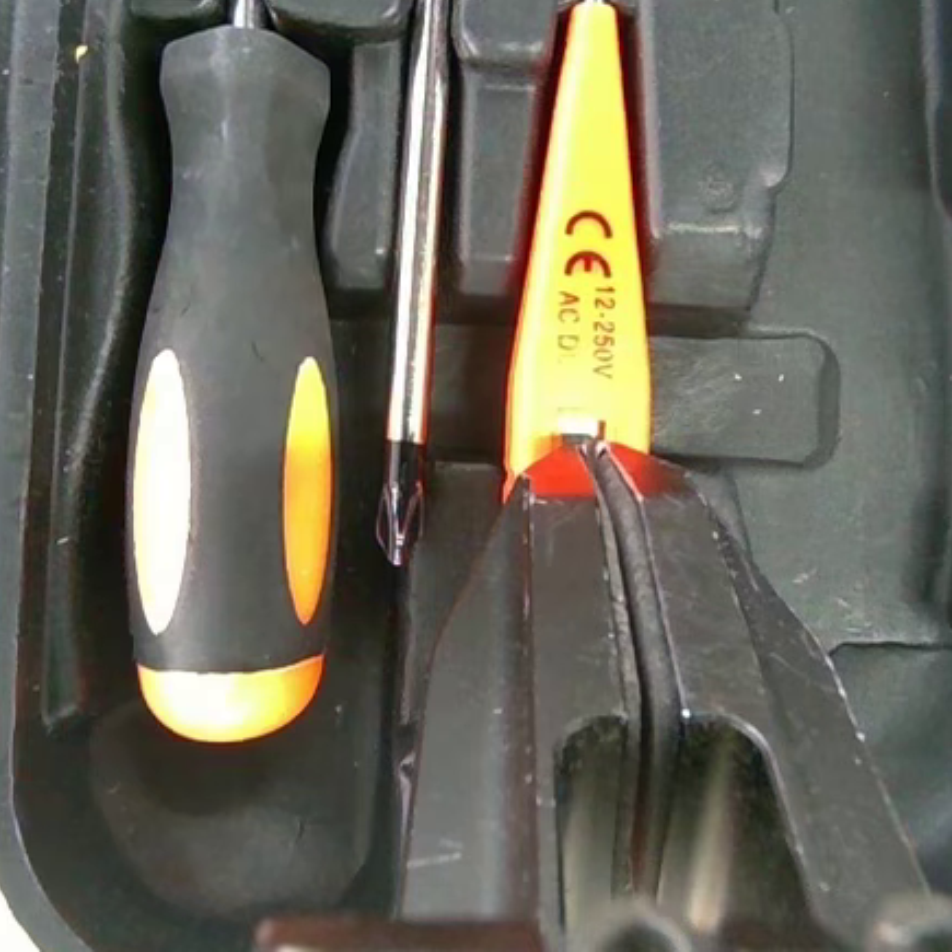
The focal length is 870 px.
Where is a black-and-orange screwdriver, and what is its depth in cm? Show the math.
Position in the image: (228, 469)
Endpoints: (148, 320), (327, 323)
Apparent span = √((327 − 148)² + (323 − 320)²) = 179 px
True span ≈ 2.0 cm
Distance = focal length × true span / apparent span = 870 × 2.0 / 179 = 9.7 cm
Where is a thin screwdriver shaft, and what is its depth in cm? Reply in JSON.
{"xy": [410, 318], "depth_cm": 10.3}
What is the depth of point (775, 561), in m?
0.119
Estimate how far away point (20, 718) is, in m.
0.088
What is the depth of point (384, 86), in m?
0.104
